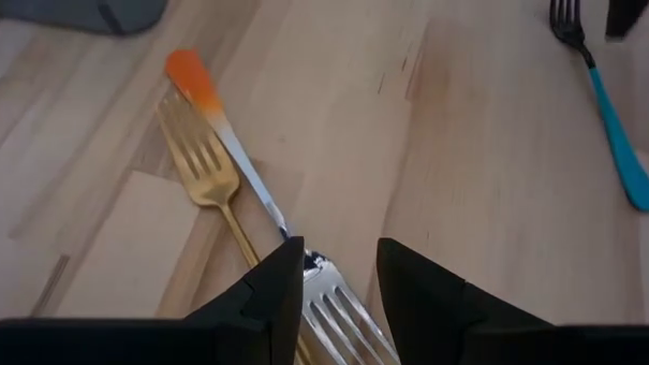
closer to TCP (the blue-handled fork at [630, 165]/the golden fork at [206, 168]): the golden fork
